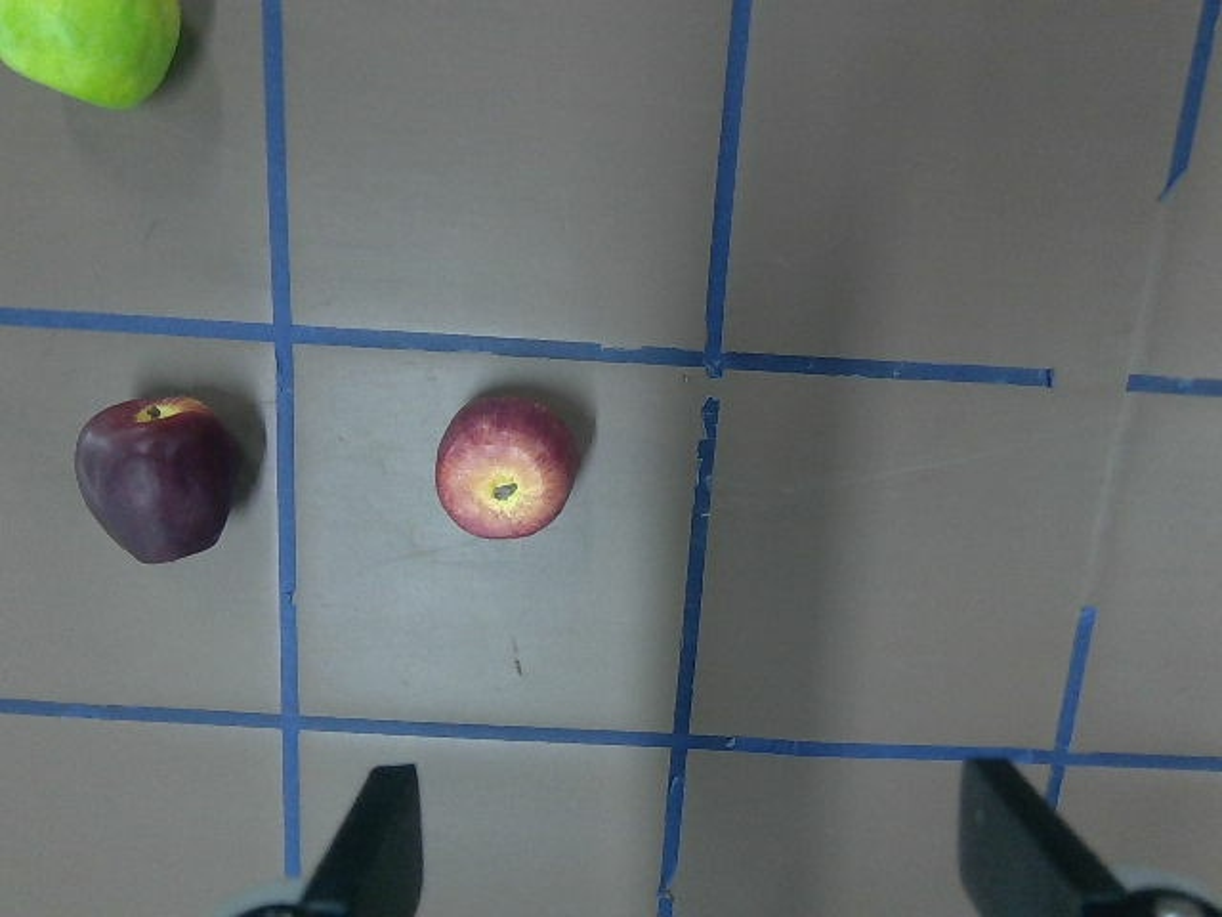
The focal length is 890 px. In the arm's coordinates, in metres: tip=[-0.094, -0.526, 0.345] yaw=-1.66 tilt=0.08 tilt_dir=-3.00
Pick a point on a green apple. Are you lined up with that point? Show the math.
Green apple: at (104, 52)
Spot straight below the gripper: (629, 444)
Gap right in the picture ≈ -0.236 m
Gap up in the picture ≈ 0.200 m
Picture right, in the arm's axes = (cos(yaw), sin(yaw)) = (cos(-1.66), sin(-1.66)) = (-0.089, -0.996)
Picture up, in the arm's axes = (-sin(yaw), cos(yaw)) = (0.996, -0.089)
Move = gap right * picture right + gap up * picture up = -0.236 * (-0.089, -0.996) + 0.200 * (0.996, -0.089) = (0.220, 0.217) m
Target = tip + move = (-0.094, -0.526) + (0.220, 0.217) = (0.126, -0.309) m
Distance to move = sqrt(0.220^2 + 0.217^2) = 0.309 m
Lined up (within 0.02 m)? 0.309 >= 0.02, so no
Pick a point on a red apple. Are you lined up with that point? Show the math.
Red apple: at (155, 457)
Spot straight below the gripper: (629, 444)
Gap right in the picture ≈ -0.239 m
Gap up in the picture ≈ 0.012 m
Picture right, in the arm's axes = (cos(yaw), sin(yaw)) = (cos(-1.66), sin(-1.66)) = (-0.089, -0.996)
Picture up, in the arm's axes = (-sin(yaw), cos(yaw)) = (0.996, -0.089)
Move = gap right * picture right + gap up * picture up = -0.239 * (-0.089, -0.996) + 0.012 * (0.996, -0.089) = (0.033, 0.237) m
Target = tip + move = (-0.094, -0.526) + (0.033, 0.237) = (-0.061, -0.289) m
Distance to move = sqrt(0.033^2 + 0.237^2) = 0.239 m
Lined up (within 0.02 m)? 0.239 >= 0.02, so no
